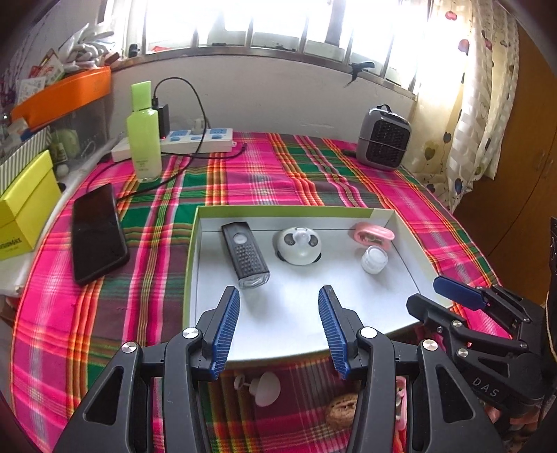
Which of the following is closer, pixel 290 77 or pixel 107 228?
pixel 107 228

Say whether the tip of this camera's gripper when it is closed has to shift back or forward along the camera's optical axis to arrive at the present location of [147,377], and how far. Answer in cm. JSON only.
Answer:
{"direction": "back", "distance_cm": 7.1}

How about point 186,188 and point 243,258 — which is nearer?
point 243,258

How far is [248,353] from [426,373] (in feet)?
0.420

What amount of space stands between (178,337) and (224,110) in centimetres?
56.4

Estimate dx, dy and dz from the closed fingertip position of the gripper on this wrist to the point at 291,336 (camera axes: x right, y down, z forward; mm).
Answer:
(11, 45, 29)

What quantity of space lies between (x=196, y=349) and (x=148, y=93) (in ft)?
1.004

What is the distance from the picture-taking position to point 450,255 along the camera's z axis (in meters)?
0.260

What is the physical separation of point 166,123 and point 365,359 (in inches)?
18.05

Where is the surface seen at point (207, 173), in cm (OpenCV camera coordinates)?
(-10.9, -9.7, 30.4)

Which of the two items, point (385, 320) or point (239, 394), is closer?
point (239, 394)

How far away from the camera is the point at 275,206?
217 mm

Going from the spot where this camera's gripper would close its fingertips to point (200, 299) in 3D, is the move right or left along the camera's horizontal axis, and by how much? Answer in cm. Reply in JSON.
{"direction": "left", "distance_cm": 6.6}

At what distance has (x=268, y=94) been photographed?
1.570 ft

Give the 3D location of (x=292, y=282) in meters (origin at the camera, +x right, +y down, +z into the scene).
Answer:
(0.013, 0.043, 0.196)

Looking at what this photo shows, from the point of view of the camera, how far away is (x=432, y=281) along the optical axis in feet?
0.610

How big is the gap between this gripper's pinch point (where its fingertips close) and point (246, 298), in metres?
0.057

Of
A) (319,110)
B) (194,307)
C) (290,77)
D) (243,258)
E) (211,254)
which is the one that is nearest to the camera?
(194,307)

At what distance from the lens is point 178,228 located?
0.221 meters

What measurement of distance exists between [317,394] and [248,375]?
54 mm

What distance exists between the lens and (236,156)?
364mm

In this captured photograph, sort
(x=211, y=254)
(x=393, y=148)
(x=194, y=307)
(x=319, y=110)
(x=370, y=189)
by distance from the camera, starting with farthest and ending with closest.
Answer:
(x=319, y=110) → (x=393, y=148) → (x=370, y=189) → (x=211, y=254) → (x=194, y=307)

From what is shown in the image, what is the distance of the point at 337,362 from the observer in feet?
0.246

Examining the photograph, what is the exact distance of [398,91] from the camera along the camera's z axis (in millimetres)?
507

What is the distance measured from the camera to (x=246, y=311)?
17.0cm

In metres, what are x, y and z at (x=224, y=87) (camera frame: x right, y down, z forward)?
(-0.139, -0.381, 0.439)

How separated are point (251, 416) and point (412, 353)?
0.118m
